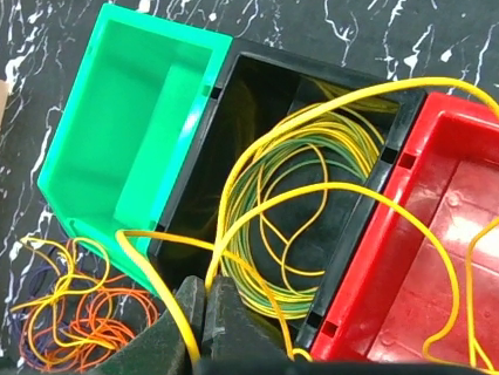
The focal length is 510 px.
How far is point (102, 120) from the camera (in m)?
0.385
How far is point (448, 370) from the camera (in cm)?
3.4
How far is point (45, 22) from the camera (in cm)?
52.3
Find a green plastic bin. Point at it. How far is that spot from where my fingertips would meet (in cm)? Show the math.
Where the fingertips would meet: pixel (208, 287), depth: about 14.9 cm
Green plastic bin: pixel (149, 68), depth: about 40.0 cm
Ahead = object depth - fingertip depth = 40.0 - 14.9 = 25.1 cm
Right of the fingertips: about -6.0 cm
Down from the fingertips: about -14.2 cm
Total distance = sqrt(ahead^2 + right^2 + down^2) = sqrt(25.1^2 + (-6.0)^2 + (-14.2)^2) = 29.5 cm
